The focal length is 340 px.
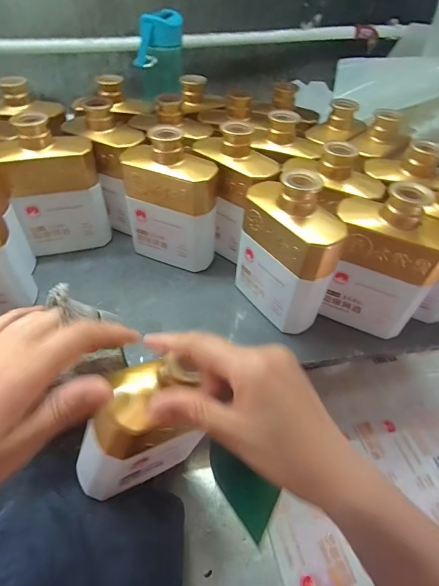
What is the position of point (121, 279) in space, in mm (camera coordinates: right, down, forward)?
(-129, -17, 453)

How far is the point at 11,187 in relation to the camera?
398 millimetres

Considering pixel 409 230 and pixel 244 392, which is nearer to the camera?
pixel 244 392

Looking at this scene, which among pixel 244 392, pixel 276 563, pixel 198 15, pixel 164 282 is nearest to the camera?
pixel 244 392

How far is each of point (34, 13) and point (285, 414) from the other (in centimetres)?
78.5

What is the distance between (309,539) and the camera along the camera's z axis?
36.5 cm

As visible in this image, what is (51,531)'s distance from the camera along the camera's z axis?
29.0 cm

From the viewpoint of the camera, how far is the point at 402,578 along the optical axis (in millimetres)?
206

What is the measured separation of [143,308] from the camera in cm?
42.2

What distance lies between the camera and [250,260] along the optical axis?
393 millimetres

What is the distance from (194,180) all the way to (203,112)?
0.179 meters

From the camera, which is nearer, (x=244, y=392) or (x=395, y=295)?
(x=244, y=392)

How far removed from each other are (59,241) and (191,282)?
18.8 centimetres

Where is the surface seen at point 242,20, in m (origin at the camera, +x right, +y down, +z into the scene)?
(0.046, -0.551, 0.696)

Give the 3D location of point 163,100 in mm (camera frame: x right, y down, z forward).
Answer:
(-71, -245, 438)

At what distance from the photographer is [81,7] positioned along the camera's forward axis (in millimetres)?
630

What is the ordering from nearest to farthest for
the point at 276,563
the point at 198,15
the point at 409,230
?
the point at 409,230 → the point at 276,563 → the point at 198,15

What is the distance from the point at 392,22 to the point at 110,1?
0.577 meters

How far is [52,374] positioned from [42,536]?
7.76 inches

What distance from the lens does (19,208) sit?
411 millimetres

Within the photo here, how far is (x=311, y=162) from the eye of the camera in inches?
15.85

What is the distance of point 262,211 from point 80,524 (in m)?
0.327

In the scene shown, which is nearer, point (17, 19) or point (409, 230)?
point (409, 230)
